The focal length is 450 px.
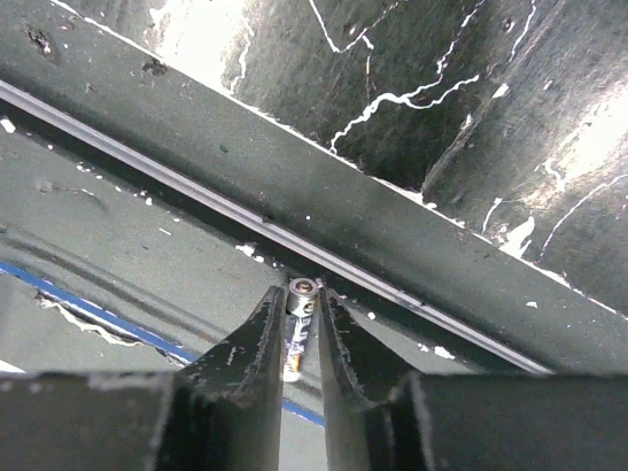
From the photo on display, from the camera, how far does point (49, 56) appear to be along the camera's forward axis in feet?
0.441

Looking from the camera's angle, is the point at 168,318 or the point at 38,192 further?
the point at 168,318

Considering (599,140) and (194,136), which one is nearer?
(599,140)

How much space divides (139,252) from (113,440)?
13.7cm

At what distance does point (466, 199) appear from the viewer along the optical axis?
0.130 meters

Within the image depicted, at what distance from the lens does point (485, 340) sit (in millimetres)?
162

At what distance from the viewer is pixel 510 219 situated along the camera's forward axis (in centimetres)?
13.2

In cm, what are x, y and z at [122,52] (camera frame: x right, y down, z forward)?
(-5.5, -5.3, 12.9)

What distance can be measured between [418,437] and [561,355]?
14.5 centimetres

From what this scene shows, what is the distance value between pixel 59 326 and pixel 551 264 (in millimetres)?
187

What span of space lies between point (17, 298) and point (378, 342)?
0.157 metres

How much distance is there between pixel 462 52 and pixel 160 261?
0.117 metres

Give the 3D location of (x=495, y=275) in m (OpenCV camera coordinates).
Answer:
(0.059, 0.013, 0.145)

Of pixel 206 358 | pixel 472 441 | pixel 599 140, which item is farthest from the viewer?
pixel 599 140

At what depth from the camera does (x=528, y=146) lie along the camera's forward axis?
120 mm

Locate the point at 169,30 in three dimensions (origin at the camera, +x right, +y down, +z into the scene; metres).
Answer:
(-0.039, -0.055, 0.120)

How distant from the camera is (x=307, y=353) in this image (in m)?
0.163

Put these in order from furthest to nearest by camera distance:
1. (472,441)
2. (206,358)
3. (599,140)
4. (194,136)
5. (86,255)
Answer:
1. (86,255)
2. (194,136)
3. (599,140)
4. (206,358)
5. (472,441)

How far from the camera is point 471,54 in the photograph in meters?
0.111

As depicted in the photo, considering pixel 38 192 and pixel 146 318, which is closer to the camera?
pixel 38 192

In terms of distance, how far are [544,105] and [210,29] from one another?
88 mm

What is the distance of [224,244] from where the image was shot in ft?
0.499

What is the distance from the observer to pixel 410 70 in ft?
0.378
